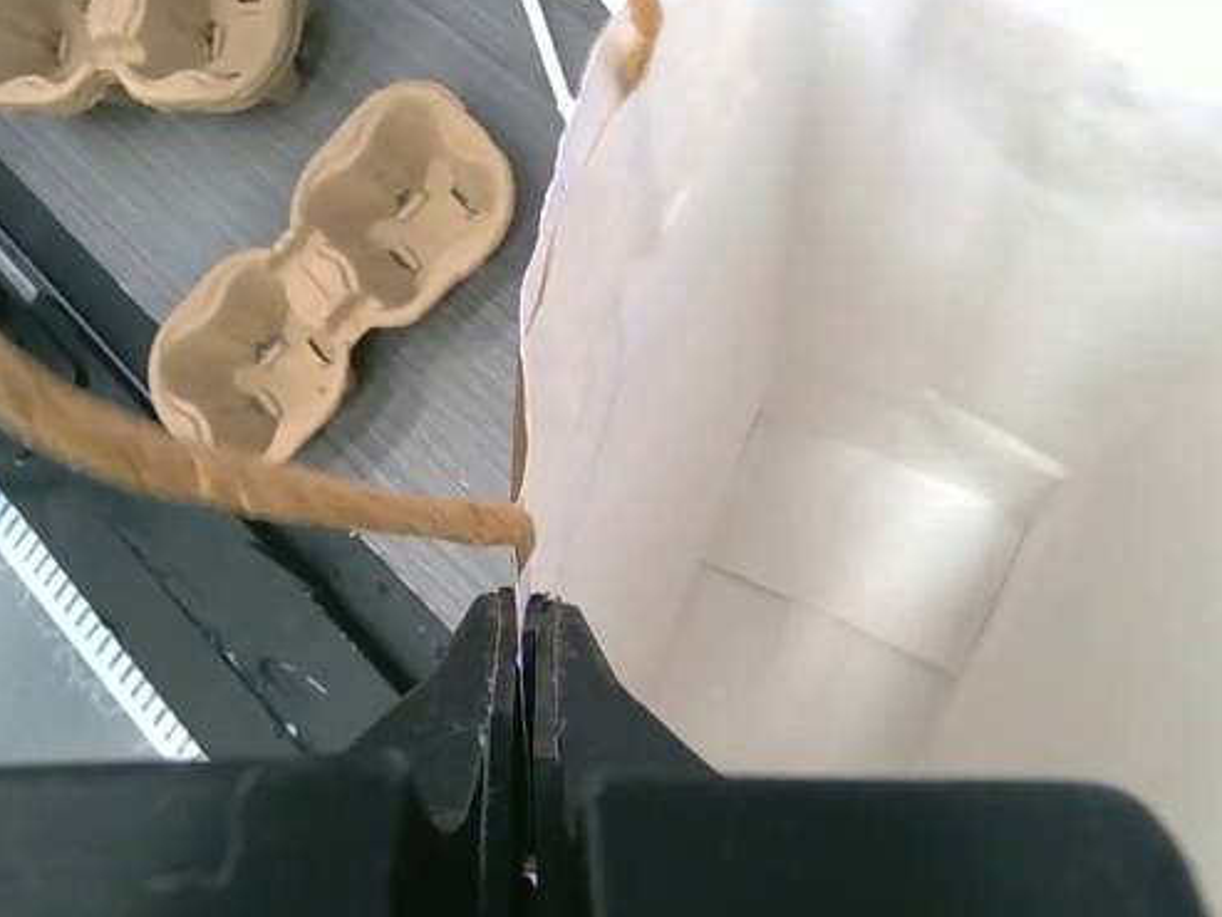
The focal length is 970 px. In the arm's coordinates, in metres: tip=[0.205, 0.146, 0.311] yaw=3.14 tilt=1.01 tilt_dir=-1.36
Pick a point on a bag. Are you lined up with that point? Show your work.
Bag: at (1052, 397)
Going straight down, the gripper lands at: (738, 608)
Gap right in the picture ≈ 0.109 m
Gap up in the picture ≈ 0.071 m
Picture right, in the arm's axes = (cos(yaw), sin(yaw)) = (cos(3.14), sin(3.14)) = (-1.000, 0.002)
Picture up, in the arm's axes = (-sin(yaw), cos(yaw)) = (-0.002, -1.000)
Move = gap right * picture right + gap up * picture up = 0.109 * (-1.000, 0.002) + 0.071 * (-0.002, -1.000) = (-0.109, -0.071) m
Target = tip + move = (0.205, 0.146) + (-0.109, -0.071) = (0.096, 0.075) m
Distance to move = sqrt((-0.109)^2 + (-0.071)^2) = 0.130 m
Lined up (within 0.02 m)? 0.130 >= 0.02, so no
